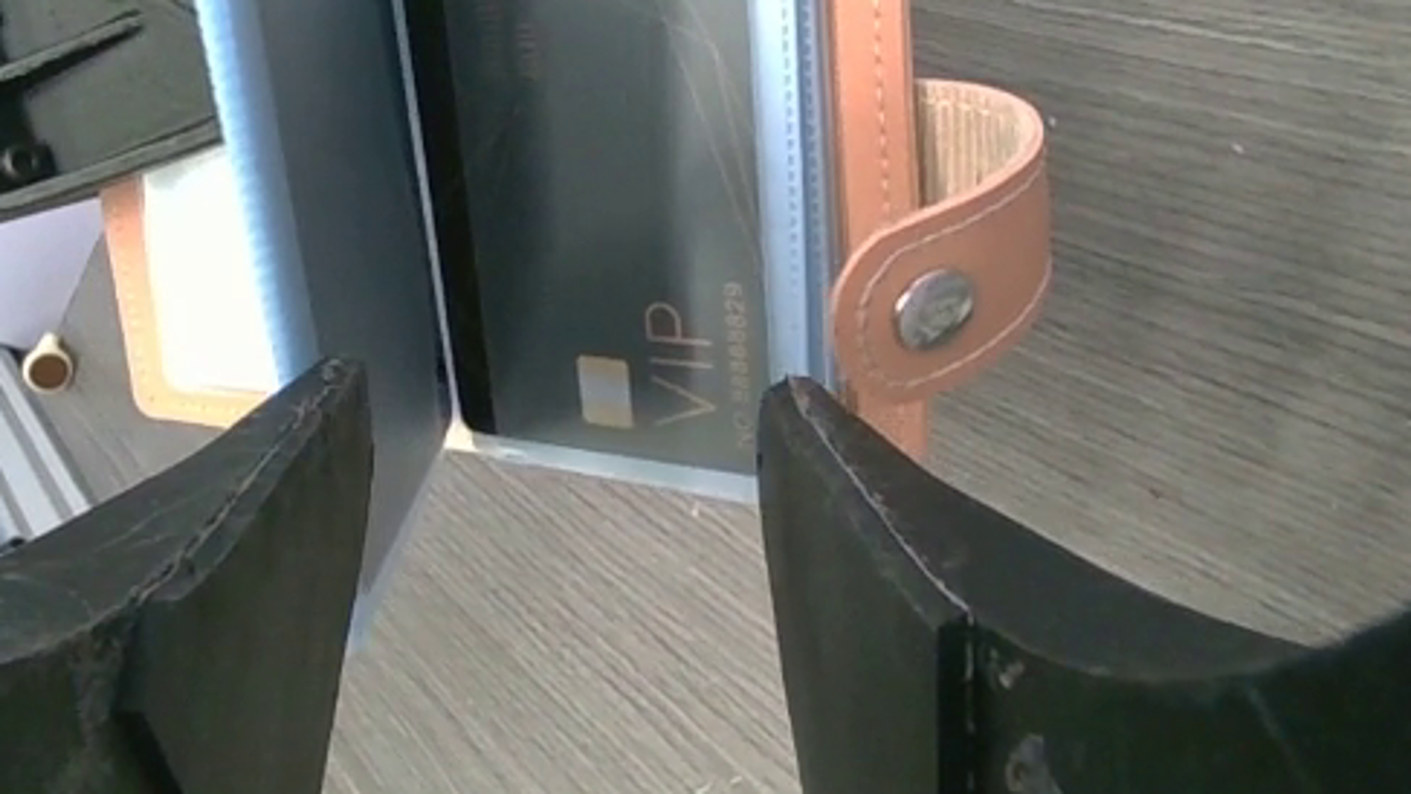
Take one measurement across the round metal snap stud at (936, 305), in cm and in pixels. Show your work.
Physical span ≈ 1.0 cm
Opposite edges: (901, 341), (966, 276)
Span in the image = sqrt((966 - 901)^2 + (341 - 276)^2) = 92 px
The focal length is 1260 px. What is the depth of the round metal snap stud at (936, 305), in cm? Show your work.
Distance from the camera = focal length * physical span / span in the image = 1260 * 1.0 / 92 = 13.7 cm
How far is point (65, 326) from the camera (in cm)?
69.7
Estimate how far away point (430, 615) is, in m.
0.41
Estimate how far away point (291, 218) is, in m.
0.15
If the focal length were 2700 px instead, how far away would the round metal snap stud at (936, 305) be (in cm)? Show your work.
Distance from the camera = focal length * physical span / span in the image = 2700 * 1.0 / 92 = 29.3 cm
